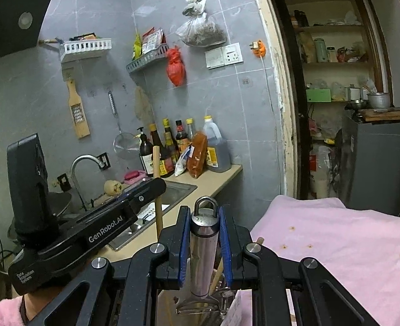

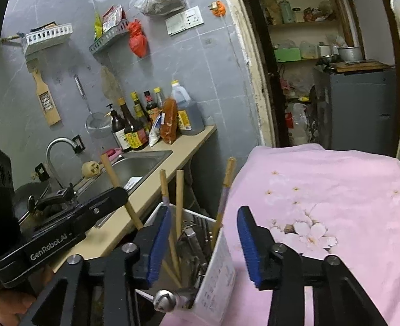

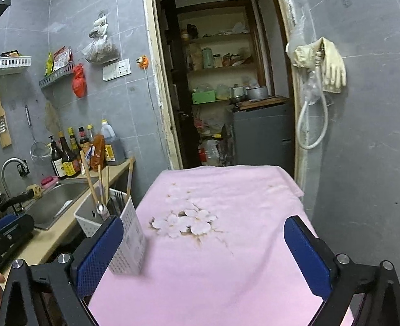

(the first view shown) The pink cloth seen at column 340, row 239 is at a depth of 35 cm.
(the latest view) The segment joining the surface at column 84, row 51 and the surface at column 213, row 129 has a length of 164 cm.
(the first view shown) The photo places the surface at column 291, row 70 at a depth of 68 cm.
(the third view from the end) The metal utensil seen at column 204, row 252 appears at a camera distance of 11 cm.
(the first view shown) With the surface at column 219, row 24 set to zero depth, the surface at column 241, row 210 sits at 34 cm.
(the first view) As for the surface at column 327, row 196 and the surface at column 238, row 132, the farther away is the surface at column 327, row 196.
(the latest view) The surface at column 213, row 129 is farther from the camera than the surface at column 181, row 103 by 42 cm.
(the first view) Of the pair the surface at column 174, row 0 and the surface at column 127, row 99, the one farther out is the surface at column 127, row 99.
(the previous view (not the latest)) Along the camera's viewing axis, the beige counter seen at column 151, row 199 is 54 cm out.
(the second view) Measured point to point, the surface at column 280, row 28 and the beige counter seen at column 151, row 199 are 196 cm apart.
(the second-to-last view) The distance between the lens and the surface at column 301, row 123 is 147 cm.
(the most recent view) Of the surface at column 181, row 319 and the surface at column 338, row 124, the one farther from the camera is the surface at column 338, row 124.
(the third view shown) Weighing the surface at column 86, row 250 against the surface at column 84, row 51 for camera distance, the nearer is the surface at column 86, row 250.
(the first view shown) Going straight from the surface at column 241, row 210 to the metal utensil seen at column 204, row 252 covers 94 cm.
